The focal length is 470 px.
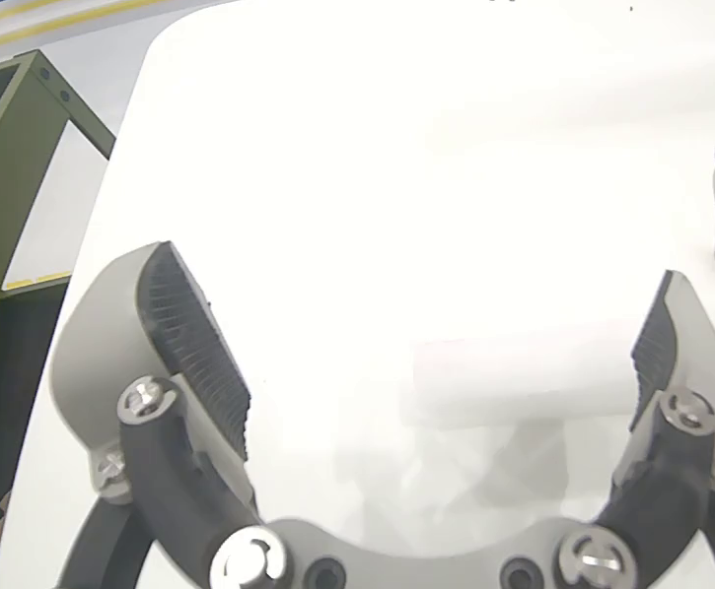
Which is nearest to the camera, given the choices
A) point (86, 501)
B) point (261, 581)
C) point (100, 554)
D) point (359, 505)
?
point (261, 581)

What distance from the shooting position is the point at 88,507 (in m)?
0.200

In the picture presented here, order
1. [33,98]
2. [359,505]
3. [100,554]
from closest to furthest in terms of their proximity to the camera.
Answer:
[100,554], [359,505], [33,98]

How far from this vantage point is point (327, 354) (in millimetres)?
195

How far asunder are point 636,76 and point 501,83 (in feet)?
0.229

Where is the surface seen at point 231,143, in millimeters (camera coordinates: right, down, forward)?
(-72, -86, 271)

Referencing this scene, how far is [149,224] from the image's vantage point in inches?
9.90

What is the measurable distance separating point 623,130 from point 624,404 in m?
0.131

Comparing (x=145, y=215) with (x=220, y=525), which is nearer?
(x=220, y=525)

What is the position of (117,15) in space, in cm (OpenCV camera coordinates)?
(-103.5, -119.6, 200.8)

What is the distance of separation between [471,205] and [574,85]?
0.283ft

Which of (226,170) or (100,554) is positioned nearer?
(100,554)

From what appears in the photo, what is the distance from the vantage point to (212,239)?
23.6cm

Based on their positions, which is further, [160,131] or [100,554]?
[160,131]

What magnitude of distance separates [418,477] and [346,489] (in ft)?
0.087

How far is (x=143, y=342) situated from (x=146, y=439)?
2.0cm

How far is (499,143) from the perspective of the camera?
22.2 cm

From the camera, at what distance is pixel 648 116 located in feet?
0.680

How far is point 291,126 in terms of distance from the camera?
268 millimetres

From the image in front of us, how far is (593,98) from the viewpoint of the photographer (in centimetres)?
21.6

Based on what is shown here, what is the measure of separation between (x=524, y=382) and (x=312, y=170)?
149 millimetres

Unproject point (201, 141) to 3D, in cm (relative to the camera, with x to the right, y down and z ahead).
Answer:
(-9.1, -8.9, 27.9)

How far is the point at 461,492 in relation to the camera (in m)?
0.168
